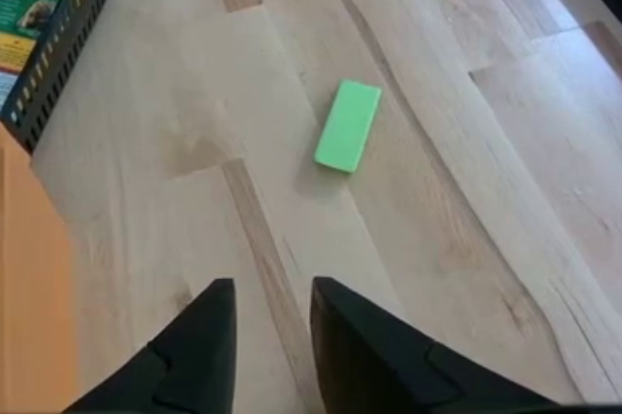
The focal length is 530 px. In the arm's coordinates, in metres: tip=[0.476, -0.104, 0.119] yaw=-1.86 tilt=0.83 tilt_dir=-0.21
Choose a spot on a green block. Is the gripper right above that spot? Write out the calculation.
Green block: pixel (347, 123)
Where the gripper would land: (286, 397)
Error right in the picture ≈ 0.036 m
Error up in the picture ≈ 0.129 m
Picture right, in the arm's axes = (cos(yaw), sin(yaw)) = (cos(-1.86), sin(-1.86)) = (-0.285, -0.958)
Picture up, in the arm's axes = (-sin(yaw), cos(yaw)) = (0.958, -0.285)
Move = error right × picture right + error up × picture up = 0.036 × (-0.285, -0.958) + 0.129 × (0.958, -0.285) = (0.113, -0.071) m
New position = tip + move = (0.476, -0.104) + (0.113, -0.071) = (0.589, -0.175) m
Length of the move = √(0.113² + (-0.071)²) = 0.133 m
Lined up (within 0.02 m)? 0.133 ≥ 0.02, so no
